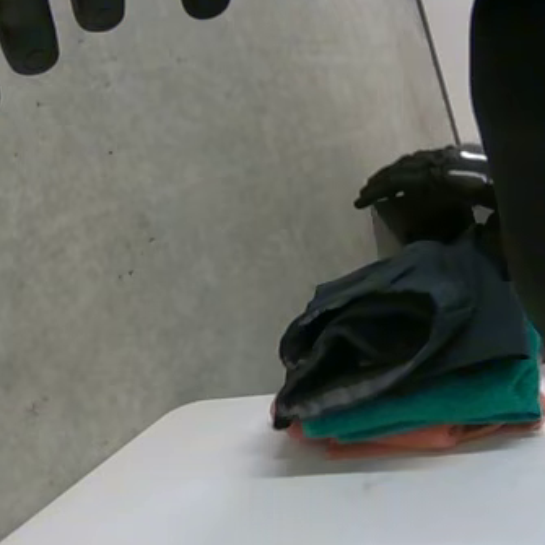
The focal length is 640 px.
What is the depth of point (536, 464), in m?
0.491
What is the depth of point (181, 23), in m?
1.150
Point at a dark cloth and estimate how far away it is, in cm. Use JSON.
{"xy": [433, 311], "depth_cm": 50.3}
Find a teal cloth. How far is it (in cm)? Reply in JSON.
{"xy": [498, 392], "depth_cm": 51.5}
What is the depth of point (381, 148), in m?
1.880
